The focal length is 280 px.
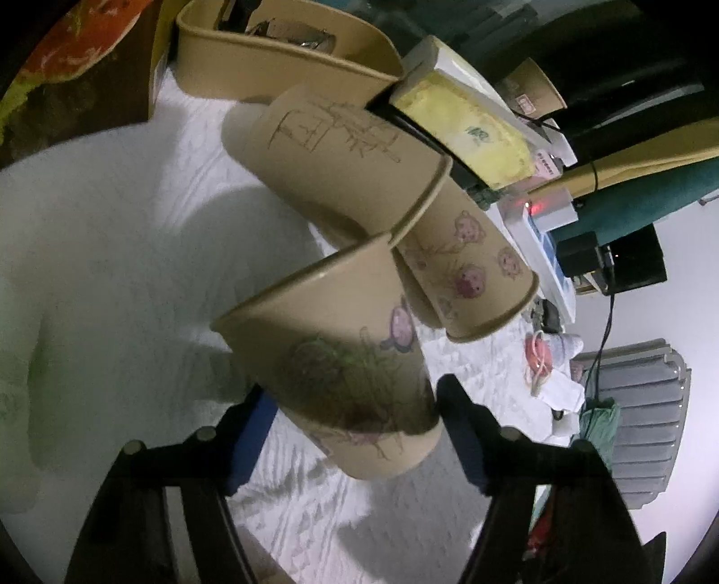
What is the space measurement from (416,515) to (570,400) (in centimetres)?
28.8

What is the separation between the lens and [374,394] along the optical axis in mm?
83

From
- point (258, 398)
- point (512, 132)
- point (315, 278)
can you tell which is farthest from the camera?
point (512, 132)

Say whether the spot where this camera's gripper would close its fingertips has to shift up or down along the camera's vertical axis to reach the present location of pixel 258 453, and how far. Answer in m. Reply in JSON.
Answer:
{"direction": "down", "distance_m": 0.017}

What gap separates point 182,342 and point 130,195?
80mm

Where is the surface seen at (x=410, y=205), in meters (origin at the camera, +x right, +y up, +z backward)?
(0.021, 0.040, -0.104)

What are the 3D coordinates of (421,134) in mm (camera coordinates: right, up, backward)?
(48, 125, -170)

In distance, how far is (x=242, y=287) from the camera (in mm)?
123

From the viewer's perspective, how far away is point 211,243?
118mm

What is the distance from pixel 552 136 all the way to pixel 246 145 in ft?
1.079

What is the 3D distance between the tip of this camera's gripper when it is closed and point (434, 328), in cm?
7.8

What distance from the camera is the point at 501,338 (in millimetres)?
230

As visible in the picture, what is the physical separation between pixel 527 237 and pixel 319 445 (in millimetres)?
307

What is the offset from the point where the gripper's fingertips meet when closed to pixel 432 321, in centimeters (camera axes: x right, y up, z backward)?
(5.2, 2.5, -5.2)

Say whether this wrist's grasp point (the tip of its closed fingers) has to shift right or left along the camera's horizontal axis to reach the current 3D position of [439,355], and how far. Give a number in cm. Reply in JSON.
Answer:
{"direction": "right", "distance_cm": 5.7}

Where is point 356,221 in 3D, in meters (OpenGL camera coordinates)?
(0.000, 0.035, -0.111)

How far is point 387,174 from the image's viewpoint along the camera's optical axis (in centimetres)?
10.3

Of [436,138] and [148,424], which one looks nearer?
[148,424]

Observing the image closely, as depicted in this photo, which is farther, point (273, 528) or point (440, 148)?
point (440, 148)

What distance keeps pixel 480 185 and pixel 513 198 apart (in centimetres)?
8.7

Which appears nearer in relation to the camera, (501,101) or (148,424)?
(148,424)

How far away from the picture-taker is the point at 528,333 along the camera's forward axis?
25.9 centimetres

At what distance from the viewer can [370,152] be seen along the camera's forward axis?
0.338 feet

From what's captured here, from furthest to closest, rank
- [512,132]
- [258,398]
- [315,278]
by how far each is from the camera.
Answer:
1. [512,132]
2. [258,398]
3. [315,278]

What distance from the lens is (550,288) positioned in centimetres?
29.4

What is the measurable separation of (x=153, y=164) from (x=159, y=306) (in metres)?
0.078

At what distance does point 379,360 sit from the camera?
0.268 ft
